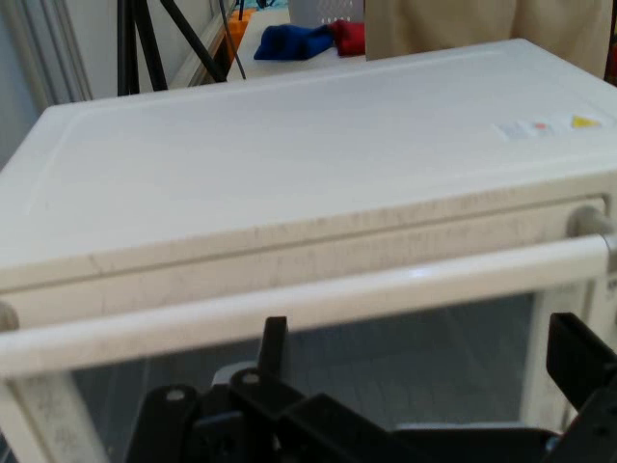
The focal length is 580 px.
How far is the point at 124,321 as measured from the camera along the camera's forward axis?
1.035 ft

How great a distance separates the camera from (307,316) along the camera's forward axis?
329 mm

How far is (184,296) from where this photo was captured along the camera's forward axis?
0.357 metres

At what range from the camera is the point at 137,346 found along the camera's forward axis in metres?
0.316

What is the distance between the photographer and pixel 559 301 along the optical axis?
1.345 feet

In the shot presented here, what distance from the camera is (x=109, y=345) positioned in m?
0.313

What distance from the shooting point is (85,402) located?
40.4 cm

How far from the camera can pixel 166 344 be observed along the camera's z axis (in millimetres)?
319

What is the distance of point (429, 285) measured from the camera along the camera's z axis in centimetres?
33.9
